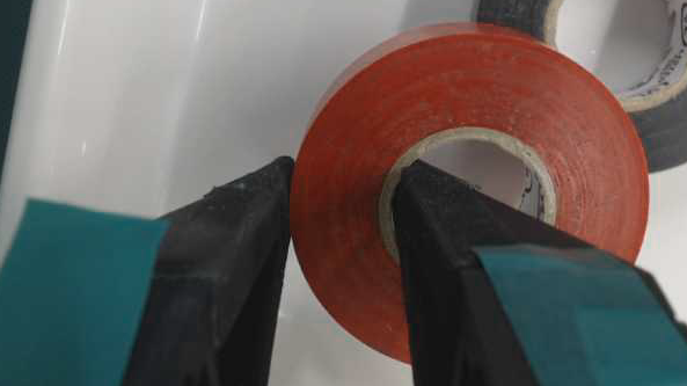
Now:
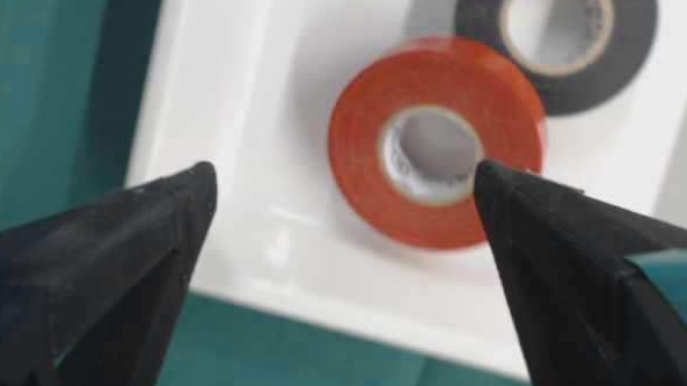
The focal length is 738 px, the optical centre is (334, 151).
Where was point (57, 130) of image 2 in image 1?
out of view
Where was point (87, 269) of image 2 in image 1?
on the gripper
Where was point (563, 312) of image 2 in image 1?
on the gripper
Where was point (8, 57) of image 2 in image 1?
out of view
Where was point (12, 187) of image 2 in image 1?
out of view
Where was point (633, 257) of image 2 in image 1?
on the gripper
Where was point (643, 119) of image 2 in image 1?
out of view
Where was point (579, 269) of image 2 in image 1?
on the gripper
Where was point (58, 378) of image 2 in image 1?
on the gripper
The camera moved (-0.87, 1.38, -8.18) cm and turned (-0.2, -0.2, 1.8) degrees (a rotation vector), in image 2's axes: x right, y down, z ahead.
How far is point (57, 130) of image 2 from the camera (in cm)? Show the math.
Same point in image 1: out of view, so can't triangulate
Estimated depth ≈ 28.7 cm
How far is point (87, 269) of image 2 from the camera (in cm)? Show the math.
Same point in image 1: it moves with the camera, so can't triangulate
Estimated depth ≈ 10.0 cm
